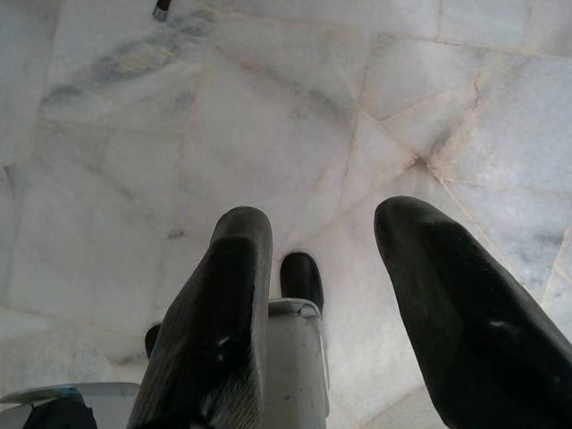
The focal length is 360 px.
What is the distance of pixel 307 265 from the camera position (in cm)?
63.1

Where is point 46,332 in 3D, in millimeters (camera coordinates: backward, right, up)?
(-698, -466, -235)

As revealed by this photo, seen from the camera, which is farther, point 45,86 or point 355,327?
point 45,86

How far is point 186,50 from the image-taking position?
0.690m

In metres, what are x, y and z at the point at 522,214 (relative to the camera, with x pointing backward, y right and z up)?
(-0.616, 0.404, -0.005)

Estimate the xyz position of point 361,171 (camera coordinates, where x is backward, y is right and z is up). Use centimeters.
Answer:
(-64.4, 13.3, 7.1)

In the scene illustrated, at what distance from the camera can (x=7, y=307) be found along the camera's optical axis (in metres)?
0.712

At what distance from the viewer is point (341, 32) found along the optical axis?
0.659 m

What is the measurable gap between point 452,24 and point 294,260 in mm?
507

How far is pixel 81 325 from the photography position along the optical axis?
27.14 inches

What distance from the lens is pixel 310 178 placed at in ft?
2.144

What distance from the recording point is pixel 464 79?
0.637 meters

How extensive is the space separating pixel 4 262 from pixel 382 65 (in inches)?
32.45

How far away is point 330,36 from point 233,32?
182mm

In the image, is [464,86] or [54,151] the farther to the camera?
[54,151]

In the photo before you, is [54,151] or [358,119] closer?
[358,119]

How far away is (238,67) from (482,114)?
448 mm

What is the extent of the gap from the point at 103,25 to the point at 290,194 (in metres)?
0.508

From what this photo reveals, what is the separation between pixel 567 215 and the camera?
1.997 ft

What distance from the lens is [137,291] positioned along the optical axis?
2.227 feet

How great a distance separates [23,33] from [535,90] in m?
0.996
